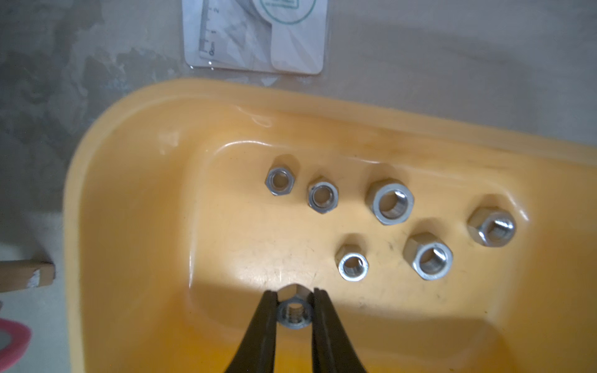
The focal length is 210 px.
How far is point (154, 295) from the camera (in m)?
0.12
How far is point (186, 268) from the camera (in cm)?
14.5
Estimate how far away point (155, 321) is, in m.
0.12
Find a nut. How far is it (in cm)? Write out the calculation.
Position in the image: (492, 224)
Opposite edges: (491, 207), (491, 246)
Size in the image = 246 − 207 = 39 px
Actual size ≈ 2.3 cm
Depth = focal length × actual size / size in the image = 210 × 2.3 / 39 = 12.4 cm
